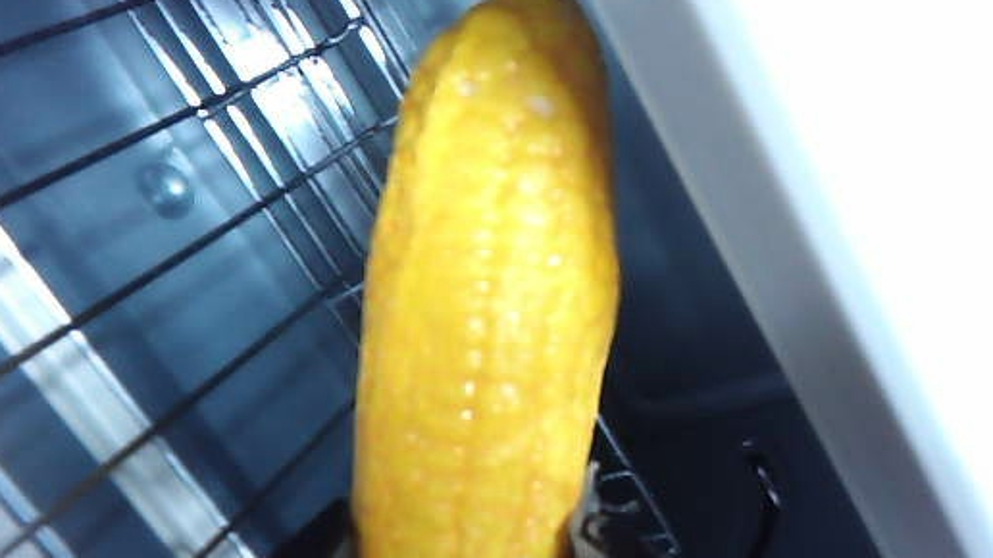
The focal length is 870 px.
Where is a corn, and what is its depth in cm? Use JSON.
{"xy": [491, 285], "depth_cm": 10.6}
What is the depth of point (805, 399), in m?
0.112
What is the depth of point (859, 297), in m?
0.092
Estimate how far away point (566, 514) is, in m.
0.118
